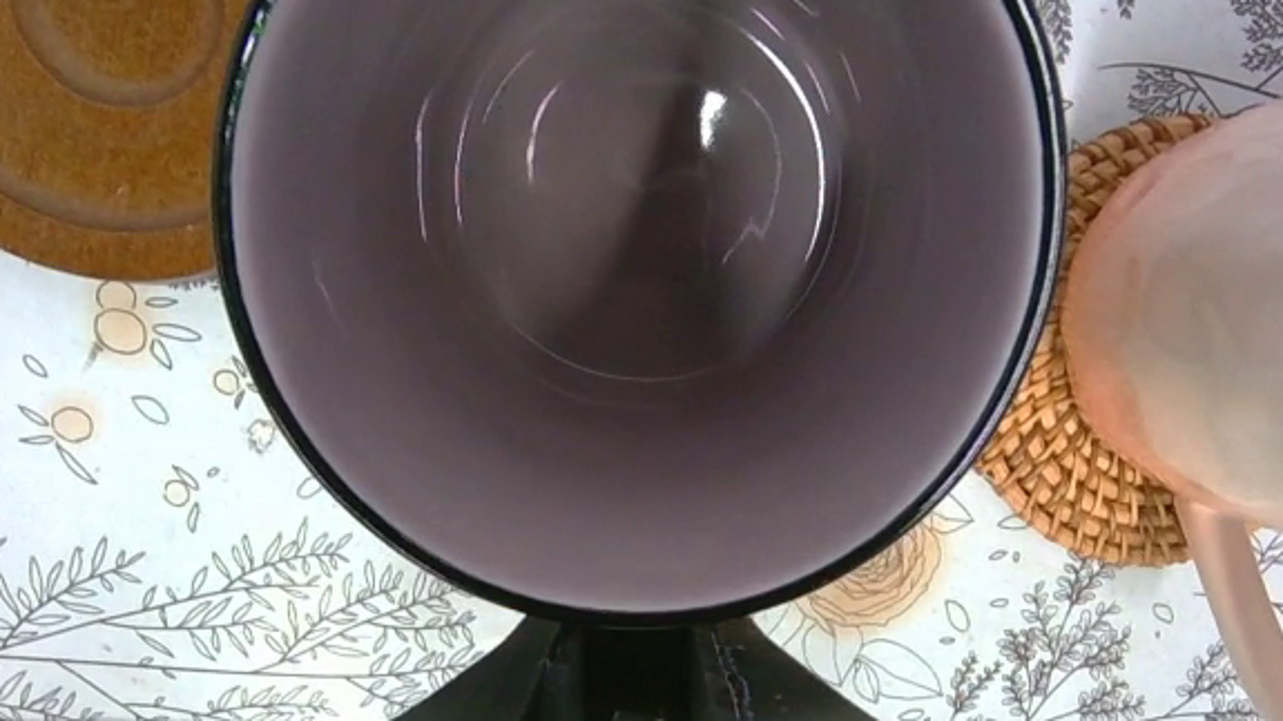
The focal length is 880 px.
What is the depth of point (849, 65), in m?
0.123
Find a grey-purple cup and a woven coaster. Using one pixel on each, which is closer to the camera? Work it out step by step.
Grey-purple cup: pixel (639, 248), depth ≈ 16.2 cm
Woven coaster: pixel (1078, 494), depth ≈ 21.2 cm
Depths: 16.2 < 21.2
Answer: grey-purple cup
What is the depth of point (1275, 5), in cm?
20.0
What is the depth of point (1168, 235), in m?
0.161
